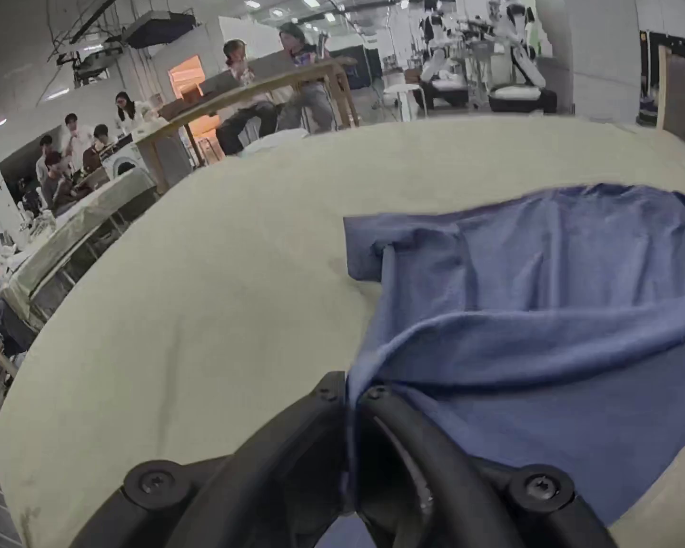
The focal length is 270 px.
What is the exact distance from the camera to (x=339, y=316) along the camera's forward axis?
0.24 meters

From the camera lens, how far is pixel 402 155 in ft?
1.64

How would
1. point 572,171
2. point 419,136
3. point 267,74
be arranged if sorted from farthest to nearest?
1. point 267,74
2. point 419,136
3. point 572,171

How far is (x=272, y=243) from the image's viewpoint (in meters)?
0.36

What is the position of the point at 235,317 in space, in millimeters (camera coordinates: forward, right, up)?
(266, -110, -46)

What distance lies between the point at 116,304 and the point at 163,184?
202.4 centimetres

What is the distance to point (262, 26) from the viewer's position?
5.39 meters

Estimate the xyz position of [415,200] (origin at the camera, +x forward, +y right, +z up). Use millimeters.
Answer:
(356, 101, 101)

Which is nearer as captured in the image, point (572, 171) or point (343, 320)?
point (343, 320)

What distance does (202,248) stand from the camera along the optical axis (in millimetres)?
402

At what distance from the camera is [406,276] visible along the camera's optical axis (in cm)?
19.3

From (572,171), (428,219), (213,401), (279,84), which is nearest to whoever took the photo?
(213,401)

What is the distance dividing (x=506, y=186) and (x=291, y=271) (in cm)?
32.4

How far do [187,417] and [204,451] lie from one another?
38mm

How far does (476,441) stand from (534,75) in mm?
3134

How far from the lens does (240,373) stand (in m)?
0.21

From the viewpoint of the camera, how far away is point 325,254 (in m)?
0.31

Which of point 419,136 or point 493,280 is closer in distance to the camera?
point 493,280

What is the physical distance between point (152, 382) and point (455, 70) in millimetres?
3936

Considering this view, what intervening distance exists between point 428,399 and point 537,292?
0.12m

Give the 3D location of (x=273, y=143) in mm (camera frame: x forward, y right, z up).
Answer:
(1034, -292, 548)

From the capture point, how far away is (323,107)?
2028 mm
